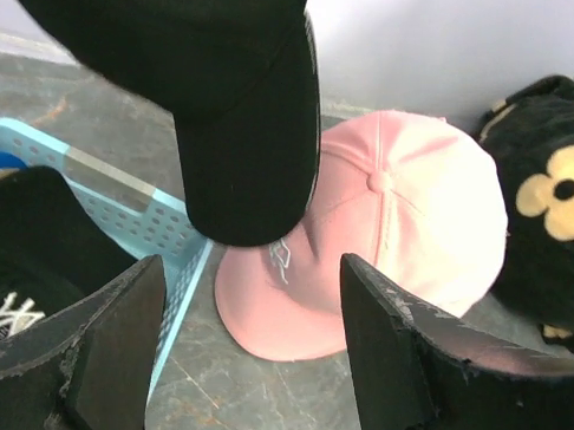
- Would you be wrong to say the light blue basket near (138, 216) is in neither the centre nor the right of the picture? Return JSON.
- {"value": "no"}
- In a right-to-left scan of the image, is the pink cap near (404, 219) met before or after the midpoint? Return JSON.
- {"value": "before"}
